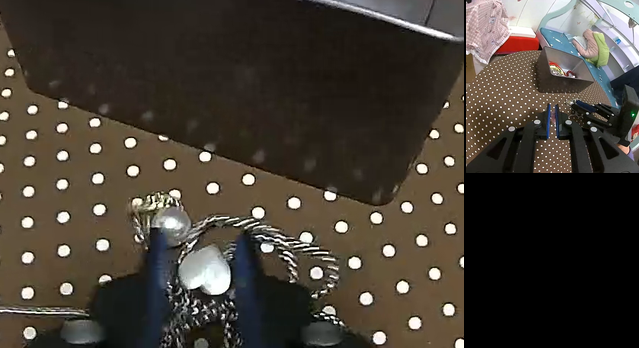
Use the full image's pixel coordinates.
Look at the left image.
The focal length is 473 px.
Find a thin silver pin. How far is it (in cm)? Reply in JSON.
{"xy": [23, 309], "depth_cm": 12.2}
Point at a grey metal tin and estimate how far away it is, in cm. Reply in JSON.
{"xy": [238, 81], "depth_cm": 12.3}
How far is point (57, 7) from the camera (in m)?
0.130
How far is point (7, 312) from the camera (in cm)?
12.1
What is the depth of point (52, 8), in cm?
13.1
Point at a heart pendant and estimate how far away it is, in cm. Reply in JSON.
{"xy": [206, 271], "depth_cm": 11.9}
